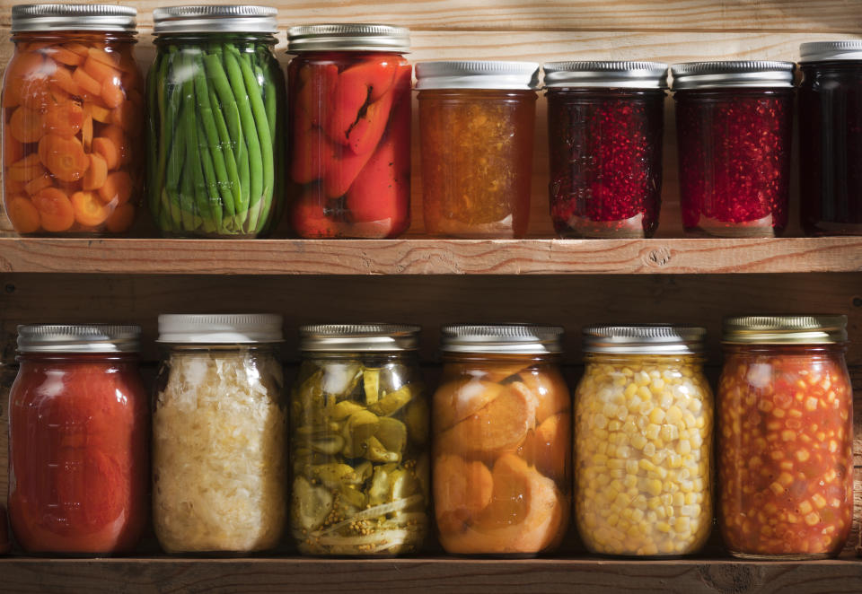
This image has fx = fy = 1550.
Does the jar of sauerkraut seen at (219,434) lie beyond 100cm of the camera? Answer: no
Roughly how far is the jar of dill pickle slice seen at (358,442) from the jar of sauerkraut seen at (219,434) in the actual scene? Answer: about 7.7cm
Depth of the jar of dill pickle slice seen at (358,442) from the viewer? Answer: about 86.5cm
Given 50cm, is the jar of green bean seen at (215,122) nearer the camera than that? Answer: no
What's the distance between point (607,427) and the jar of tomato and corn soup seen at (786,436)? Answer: about 9.8cm
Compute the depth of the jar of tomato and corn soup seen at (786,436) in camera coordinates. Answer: about 85.6cm
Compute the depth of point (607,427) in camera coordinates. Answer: about 86.6cm
